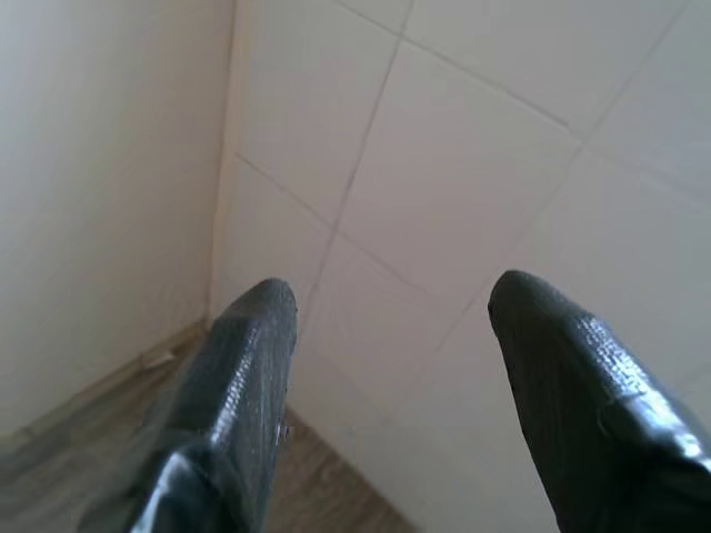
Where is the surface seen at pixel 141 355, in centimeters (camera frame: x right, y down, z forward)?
(-40.6, 18.4, 84.7)

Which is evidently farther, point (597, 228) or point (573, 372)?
point (597, 228)

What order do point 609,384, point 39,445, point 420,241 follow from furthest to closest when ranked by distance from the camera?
point 39,445 > point 420,241 > point 609,384

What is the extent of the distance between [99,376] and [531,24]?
2.814 feet

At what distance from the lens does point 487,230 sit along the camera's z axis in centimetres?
43.2

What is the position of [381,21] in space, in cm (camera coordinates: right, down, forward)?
(2.3, -21.5, 40.8)

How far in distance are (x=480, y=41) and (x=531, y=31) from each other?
0.041 meters

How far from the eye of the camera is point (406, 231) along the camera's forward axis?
492mm

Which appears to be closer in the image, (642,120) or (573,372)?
(573,372)

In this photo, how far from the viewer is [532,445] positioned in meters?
0.078

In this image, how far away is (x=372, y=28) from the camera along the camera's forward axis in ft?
1.361

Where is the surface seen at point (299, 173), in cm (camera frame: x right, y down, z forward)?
(-7.0, -10.4, 55.0)

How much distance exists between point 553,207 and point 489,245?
0.239 feet

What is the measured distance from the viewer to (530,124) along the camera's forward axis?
0.369 m

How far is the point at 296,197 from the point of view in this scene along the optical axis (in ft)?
1.874

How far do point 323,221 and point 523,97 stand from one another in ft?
0.910

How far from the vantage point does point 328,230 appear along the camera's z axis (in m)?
0.563

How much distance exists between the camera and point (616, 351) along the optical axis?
0.064 m

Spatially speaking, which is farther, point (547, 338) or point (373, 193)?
point (373, 193)

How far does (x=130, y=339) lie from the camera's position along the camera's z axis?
31.76 inches

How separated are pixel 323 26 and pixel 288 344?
42.8 cm

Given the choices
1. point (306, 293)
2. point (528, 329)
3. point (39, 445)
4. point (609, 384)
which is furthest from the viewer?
point (39, 445)

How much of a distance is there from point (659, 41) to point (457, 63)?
0.145 metres
